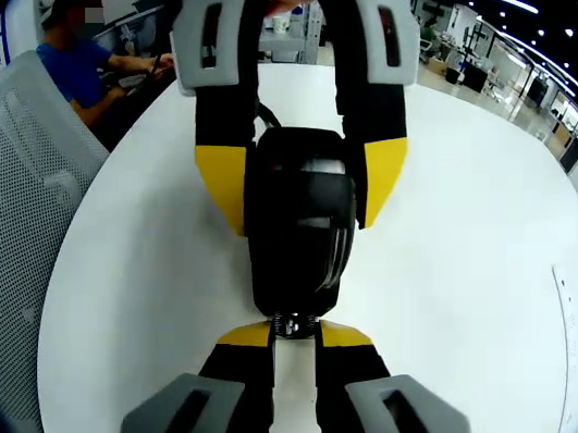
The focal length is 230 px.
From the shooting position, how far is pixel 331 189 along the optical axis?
0.293ft

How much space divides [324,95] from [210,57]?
275 mm

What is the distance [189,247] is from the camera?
0.15m

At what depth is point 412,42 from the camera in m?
0.06

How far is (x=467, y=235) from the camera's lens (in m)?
0.17

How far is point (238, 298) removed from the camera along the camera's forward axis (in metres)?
0.14

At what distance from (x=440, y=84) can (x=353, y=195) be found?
156.58 inches

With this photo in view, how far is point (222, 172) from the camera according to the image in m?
0.09

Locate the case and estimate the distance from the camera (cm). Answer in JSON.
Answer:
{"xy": [302, 220], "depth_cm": 9.1}

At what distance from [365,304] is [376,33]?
0.483 ft

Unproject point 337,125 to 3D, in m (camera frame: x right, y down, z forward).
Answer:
(0.058, -0.107, 0.254)

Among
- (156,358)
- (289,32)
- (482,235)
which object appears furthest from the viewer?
(289,32)

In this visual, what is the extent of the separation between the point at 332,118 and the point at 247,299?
0.753ft

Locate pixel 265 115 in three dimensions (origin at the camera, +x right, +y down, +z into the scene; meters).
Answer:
(-0.026, -0.110, 0.235)

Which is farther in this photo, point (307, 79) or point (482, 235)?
point (307, 79)

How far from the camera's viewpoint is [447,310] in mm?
132

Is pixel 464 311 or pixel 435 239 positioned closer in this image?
pixel 464 311

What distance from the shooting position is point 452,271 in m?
0.15
